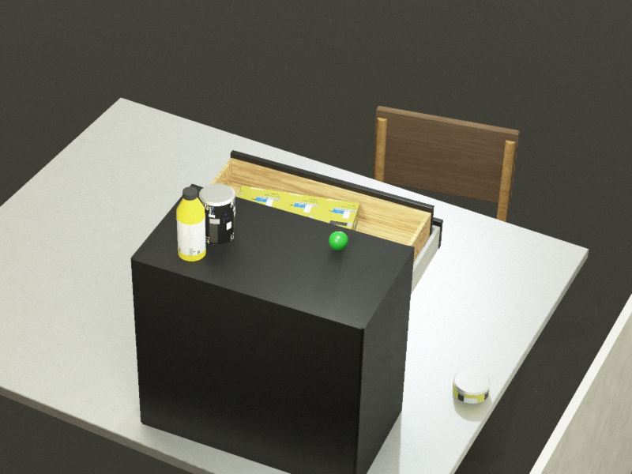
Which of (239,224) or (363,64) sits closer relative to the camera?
(239,224)

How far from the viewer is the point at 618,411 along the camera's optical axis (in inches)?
159.12

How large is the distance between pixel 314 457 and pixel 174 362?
0.358 m

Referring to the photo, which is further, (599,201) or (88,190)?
(599,201)

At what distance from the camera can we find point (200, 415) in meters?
3.588

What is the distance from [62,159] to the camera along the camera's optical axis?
4446mm

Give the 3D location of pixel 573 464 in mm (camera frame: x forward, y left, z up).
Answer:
(3682, -571, -506)

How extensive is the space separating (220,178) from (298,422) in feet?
1.901

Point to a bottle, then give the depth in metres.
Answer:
(190, 226), 3.332 metres

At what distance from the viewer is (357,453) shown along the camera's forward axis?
345.8 centimetres

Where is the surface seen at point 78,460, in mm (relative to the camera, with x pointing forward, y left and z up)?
(4881, 698, -656)

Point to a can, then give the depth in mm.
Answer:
[219,213], 3374 mm

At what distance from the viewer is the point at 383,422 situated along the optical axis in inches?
141.76

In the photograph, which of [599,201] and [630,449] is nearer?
[630,449]

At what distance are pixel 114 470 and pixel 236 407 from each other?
143.1 cm

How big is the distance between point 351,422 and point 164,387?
439 millimetres

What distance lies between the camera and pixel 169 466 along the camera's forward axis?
4.870 m

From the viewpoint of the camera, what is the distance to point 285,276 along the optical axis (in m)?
3.359

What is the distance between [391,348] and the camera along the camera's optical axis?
348.9cm
